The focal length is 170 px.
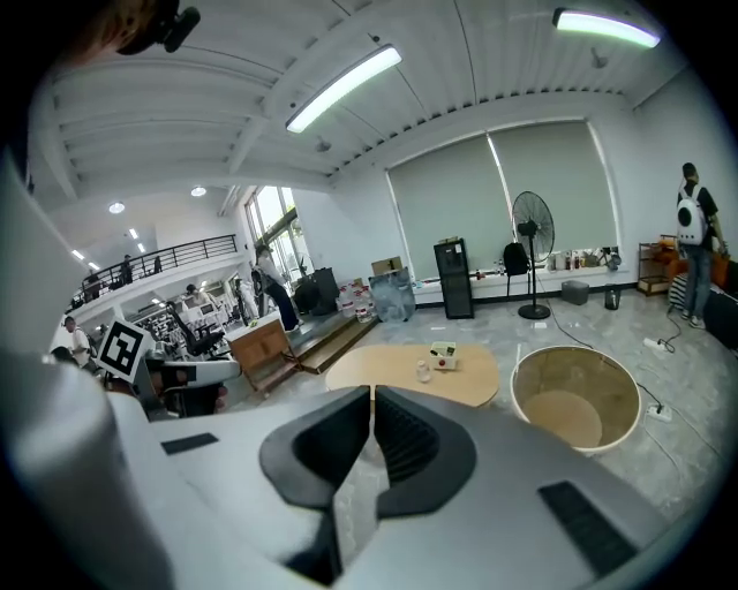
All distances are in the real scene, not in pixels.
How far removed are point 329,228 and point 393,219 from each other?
151.8cm

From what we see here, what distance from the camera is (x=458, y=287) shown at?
2.183 metres

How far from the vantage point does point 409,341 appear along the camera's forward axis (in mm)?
2148

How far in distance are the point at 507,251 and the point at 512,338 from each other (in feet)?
4.606

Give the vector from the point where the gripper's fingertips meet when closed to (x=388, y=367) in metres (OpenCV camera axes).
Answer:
(0.102, 0.365, 0.924)

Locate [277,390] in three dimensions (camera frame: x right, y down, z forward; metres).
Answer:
(-1.121, 1.072, 1.771)

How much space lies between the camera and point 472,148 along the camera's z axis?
1.980m

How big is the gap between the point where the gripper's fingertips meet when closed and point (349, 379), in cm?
100.3

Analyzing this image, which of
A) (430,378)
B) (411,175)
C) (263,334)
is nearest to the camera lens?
(430,378)

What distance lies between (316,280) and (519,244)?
11.300 feet

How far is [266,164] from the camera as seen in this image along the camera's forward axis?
2029 millimetres

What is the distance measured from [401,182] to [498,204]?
1.651 metres

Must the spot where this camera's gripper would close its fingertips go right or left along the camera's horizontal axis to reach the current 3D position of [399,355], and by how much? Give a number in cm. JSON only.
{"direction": "right", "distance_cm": 18.6}

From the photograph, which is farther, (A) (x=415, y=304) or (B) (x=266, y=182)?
(A) (x=415, y=304)

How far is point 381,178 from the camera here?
8.972 feet

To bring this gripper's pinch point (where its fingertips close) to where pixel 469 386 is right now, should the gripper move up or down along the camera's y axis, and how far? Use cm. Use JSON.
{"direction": "down", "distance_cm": 34.7}

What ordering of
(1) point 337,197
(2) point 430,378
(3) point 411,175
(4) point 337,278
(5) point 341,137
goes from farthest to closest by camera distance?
(4) point 337,278 > (1) point 337,197 > (3) point 411,175 > (5) point 341,137 > (2) point 430,378

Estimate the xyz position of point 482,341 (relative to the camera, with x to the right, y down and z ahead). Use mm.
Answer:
(1180, 456, 1664)

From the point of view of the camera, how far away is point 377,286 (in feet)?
9.264

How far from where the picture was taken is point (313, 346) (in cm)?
231.2

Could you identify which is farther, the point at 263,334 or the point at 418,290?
the point at 418,290

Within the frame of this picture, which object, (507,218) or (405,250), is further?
(405,250)

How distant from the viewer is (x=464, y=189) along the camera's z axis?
2297mm

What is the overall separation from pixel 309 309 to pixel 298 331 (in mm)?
906

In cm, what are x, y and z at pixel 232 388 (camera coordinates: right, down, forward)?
(-168.3, 107.9, 162.3)

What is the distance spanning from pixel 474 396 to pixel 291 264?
576.3 centimetres

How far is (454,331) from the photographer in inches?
80.56
